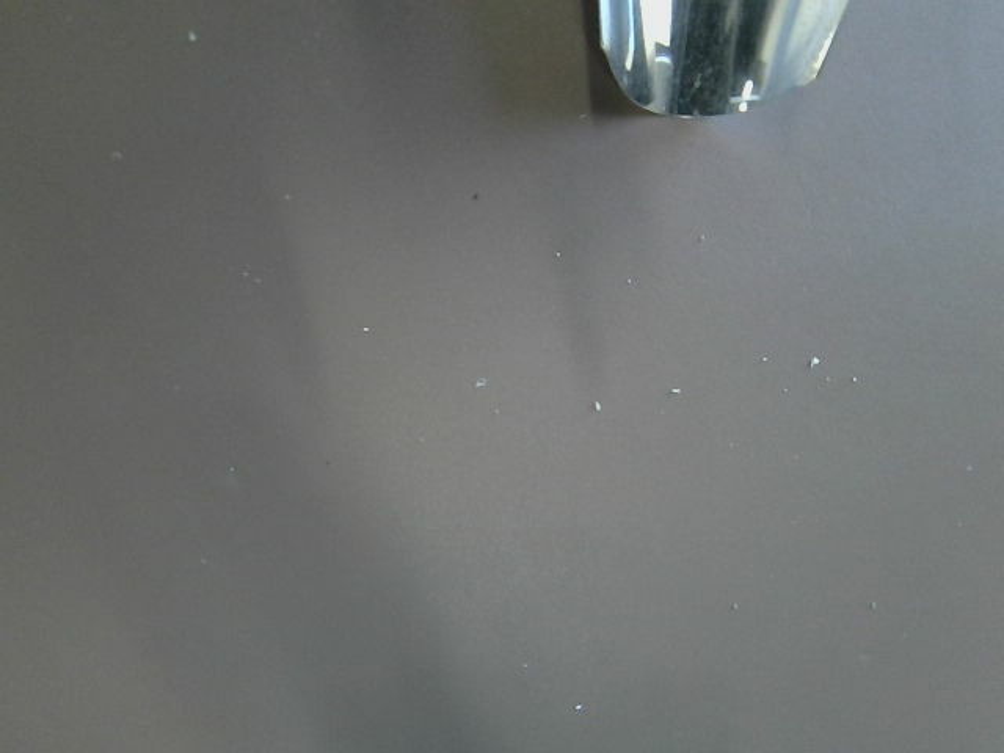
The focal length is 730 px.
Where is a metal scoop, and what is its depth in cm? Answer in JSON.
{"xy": [695, 58], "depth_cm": 22.4}
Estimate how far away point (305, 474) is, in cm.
25.5
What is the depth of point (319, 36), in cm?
22.4
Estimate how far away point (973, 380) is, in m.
0.276
